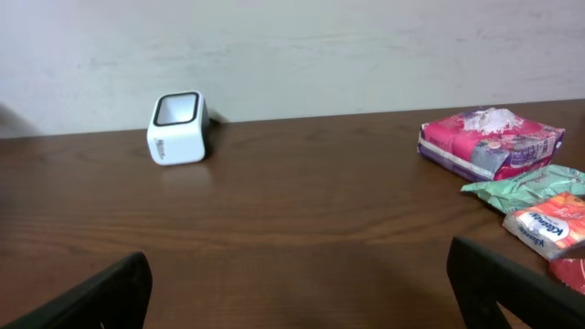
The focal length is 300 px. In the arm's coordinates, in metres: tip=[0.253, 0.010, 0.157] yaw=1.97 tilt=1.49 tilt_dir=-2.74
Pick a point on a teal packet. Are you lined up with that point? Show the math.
Teal packet: pixel (515, 193)
Where the gripper would land, going straight down: below the picture
Gap right in the picture ~ 0.232 m
Gap up in the picture ~ 0.195 m
Picture right, in the arm's axes = (cos(yaw), sin(yaw)) = (cos(1.97), sin(1.97)) = (-0.389, 0.921)
Picture up, in the arm's axes = (-sin(yaw), cos(yaw)) = (-0.921, -0.389)
Move = gap right * picture right + gap up * picture up = 0.232 * (-0.389, 0.921) + 0.195 * (-0.921, -0.389) = (-0.270, 0.138) m
Target = tip + move = (0.253, 0.010) + (-0.270, 0.138) = (-0.017, 0.148) m
Length of the move = sqrt((-0.270)**2 + 0.138**2) = 0.303 m
Lined up (within 0.02 m)? 0.303 >= 0.02, so no
